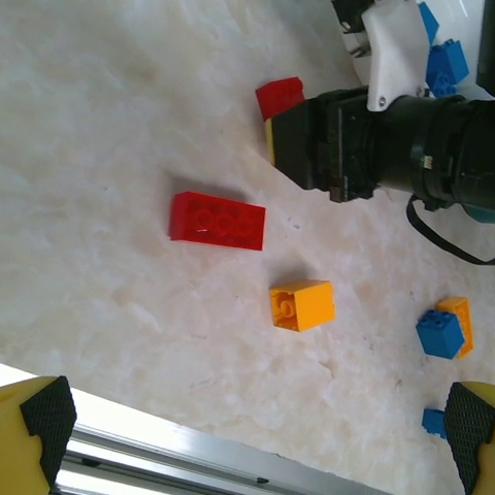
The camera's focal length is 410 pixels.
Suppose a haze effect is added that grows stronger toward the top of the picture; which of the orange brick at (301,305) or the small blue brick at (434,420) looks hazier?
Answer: The orange brick.
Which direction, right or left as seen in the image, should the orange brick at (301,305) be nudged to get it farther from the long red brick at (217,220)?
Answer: Right.
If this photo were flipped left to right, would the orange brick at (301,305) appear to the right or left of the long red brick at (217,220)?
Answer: Left.
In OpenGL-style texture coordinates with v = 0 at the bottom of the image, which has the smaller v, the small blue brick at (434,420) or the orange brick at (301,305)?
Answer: The small blue brick.
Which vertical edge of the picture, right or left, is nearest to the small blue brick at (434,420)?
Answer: Right.
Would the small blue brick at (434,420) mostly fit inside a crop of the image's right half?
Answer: Yes.
